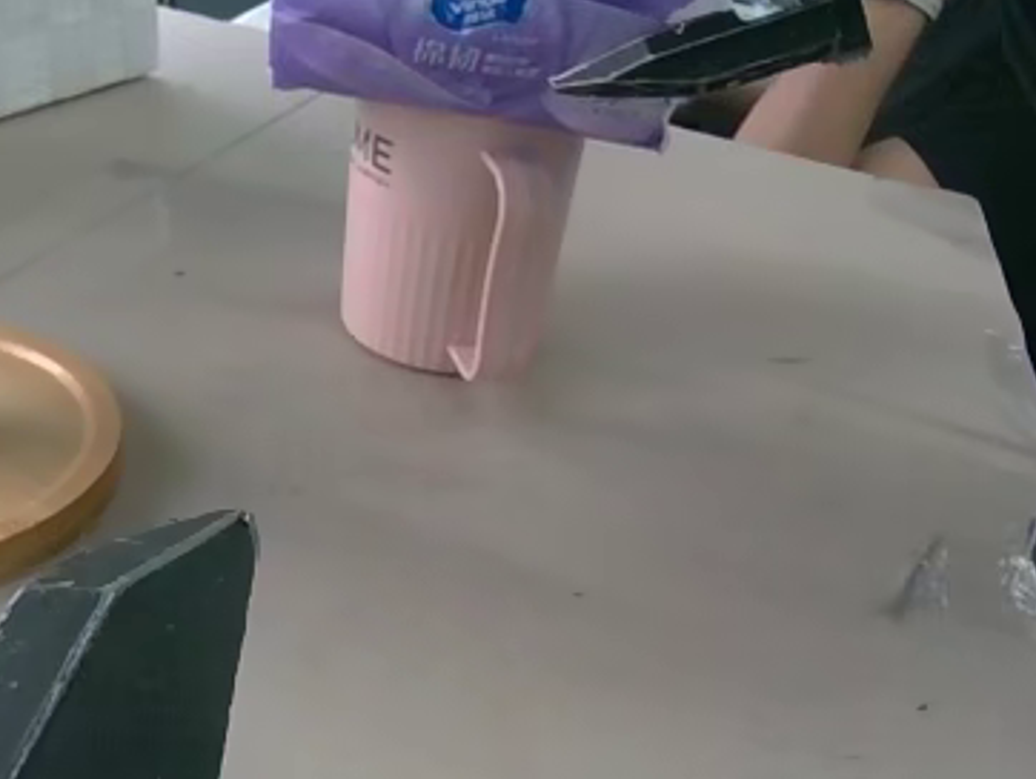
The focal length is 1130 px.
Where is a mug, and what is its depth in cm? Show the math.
Position in the image: (453, 244)
Edge pixels: (346, 226), (557, 262)
Size in pixels = sqrt((557 - 346)^2 + (262 - 226)^2) = 214 px
Physical size ≈ 7.4 cm
Depth = focal length * physical size / size in pixels = 1130 * 7.4 / 214 = 39.1 cm
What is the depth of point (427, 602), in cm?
29.7
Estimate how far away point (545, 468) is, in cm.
35.8
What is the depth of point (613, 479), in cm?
36.0
